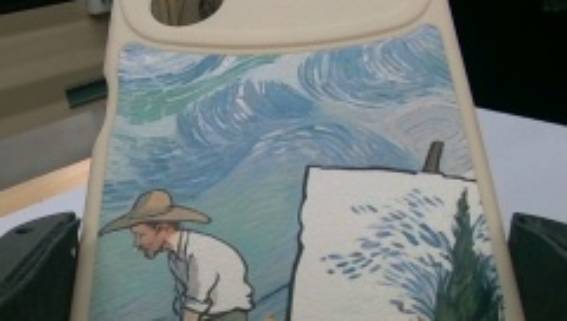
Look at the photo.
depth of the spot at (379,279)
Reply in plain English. I'd estimate 8.1 cm.
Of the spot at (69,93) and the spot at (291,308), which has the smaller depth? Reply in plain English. The spot at (291,308) is closer.
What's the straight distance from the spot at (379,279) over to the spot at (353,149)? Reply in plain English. Looks like 2.4 cm.
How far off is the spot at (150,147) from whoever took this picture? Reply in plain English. Depth: 9.2 cm.
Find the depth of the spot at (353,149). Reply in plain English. I'd estimate 9.3 cm.
